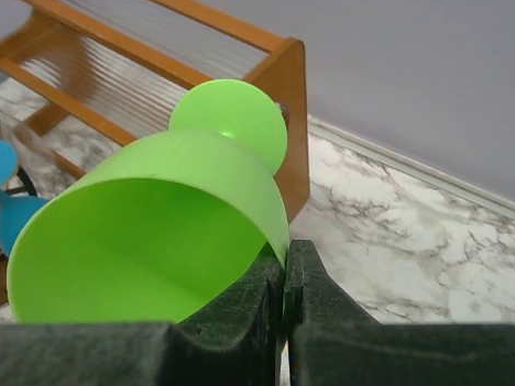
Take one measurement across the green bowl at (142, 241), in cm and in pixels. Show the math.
Actual span ≈ 9.1 cm
Edges: (12, 310), (268, 170)
Span in pixels = sqrt((268 - 12)^2 + (310 - 170)^2) = 292 px
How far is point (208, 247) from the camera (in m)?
0.19
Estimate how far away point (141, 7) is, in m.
0.51
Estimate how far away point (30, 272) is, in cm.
13.4
